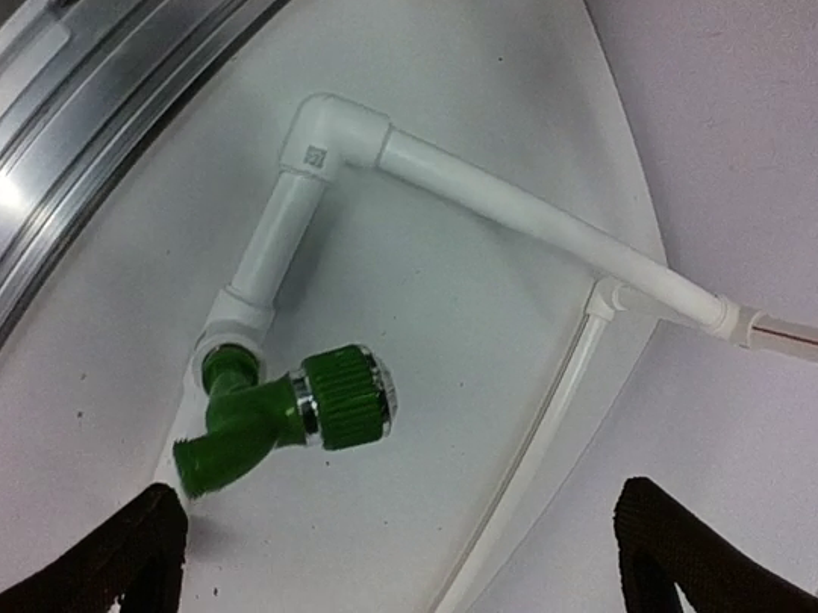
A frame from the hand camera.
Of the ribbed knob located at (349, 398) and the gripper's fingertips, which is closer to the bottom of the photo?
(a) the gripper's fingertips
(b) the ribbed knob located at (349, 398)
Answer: a
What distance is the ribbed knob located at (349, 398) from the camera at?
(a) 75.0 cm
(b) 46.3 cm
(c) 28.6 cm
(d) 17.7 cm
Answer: d
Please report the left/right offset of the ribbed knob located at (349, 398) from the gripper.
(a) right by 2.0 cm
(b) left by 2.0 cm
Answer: b
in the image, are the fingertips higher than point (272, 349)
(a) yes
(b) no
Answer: b
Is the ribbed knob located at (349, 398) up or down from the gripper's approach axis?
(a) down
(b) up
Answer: a
